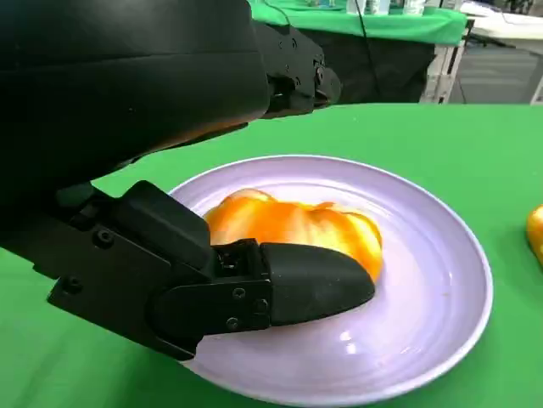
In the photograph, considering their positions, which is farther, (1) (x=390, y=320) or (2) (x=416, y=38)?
(2) (x=416, y=38)

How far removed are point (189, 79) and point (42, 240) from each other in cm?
5.1

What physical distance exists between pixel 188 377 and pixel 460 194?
0.25m

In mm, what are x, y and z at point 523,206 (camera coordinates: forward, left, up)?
(259, -194, -1)

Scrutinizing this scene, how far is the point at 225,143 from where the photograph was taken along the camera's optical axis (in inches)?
14.14

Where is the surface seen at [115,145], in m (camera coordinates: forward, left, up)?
(0.062, 0.030, 0.011)

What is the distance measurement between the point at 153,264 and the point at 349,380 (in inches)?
3.93

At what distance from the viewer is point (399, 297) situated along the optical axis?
17.9 centimetres

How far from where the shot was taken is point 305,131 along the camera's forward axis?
0.39 metres

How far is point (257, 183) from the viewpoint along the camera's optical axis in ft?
0.87

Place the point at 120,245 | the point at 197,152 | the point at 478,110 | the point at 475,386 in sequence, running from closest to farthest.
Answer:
the point at 120,245
the point at 475,386
the point at 197,152
the point at 478,110

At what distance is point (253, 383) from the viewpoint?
125mm

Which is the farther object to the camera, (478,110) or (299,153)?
(478,110)

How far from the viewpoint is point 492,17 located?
41.93 inches

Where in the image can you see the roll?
(293, 226)

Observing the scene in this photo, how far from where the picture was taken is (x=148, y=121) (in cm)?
6.3

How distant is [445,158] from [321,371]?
0.875ft

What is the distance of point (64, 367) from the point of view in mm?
150
